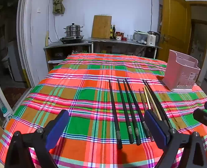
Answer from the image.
- what depth is the pale chopsticks located at <151, 100> at
(in mm) Format: JSON
- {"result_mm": 248}
- Is the spot at pixel <142, 85> nearer to the camera than the spot at pixel <164, 132>, or the other way round? Format: JSON
- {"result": "spot at pixel <164, 132>"}
- How far away from the viewer does the spot at pixel <60, 109> sit (mm)? Format: JSON
- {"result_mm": 211}
- Between the spot at pixel <133, 155> and the spot at pixel <123, 120>, which is at greater depth? Format: JSON
- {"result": "spot at pixel <123, 120>"}
